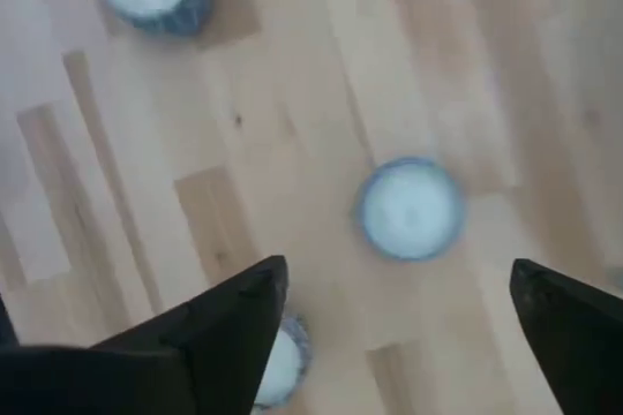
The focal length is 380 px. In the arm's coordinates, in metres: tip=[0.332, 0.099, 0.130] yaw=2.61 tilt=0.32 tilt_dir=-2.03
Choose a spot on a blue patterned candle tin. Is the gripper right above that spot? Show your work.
Blue patterned candle tin: at (175, 17)
Where the gripper would land: (387, 233)
Offset right in the image ≈ -0.123 m
Offset up in the image ≈ 0.126 m
Image right, in the arm's axes = (cos(yaw), sin(yaw)) = (cos(2.61), sin(2.61)) = (-0.862, 0.507)
Image up, in the arm's axes = (-sin(yaw), cos(yaw)) = (-0.507, -0.862)
Move = offset right × image right + offset up × image up = -0.123 × (-0.862, 0.507) + 0.126 × (-0.507, -0.862) = (0.042, -0.171) m
Goal = tip + move = (0.332, 0.099) + (0.042, -0.171) = (0.374, -0.072) m
Length of the move = √(0.042² + (-0.171)²) = 0.176 m
Lined up (within 0.02 m)? 0.176 ≥ 0.02, so no
